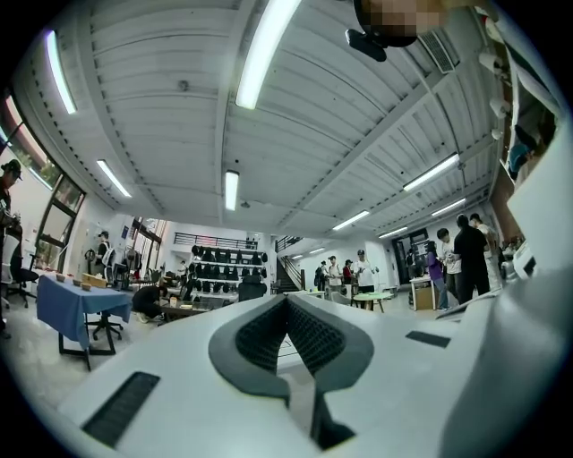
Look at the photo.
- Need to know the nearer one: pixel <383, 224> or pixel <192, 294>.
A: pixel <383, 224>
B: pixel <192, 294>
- B: pixel <192, 294>
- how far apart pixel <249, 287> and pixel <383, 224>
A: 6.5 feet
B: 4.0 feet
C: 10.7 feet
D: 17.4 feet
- D: 17.4 feet
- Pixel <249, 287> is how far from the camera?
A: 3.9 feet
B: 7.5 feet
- B: 7.5 feet
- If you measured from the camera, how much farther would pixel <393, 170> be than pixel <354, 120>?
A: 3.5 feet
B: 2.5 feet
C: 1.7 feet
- B: 2.5 feet
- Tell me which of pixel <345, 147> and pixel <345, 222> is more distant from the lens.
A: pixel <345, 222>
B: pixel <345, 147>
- A: pixel <345, 222>
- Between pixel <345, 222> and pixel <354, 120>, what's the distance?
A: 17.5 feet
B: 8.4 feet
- B: 8.4 feet
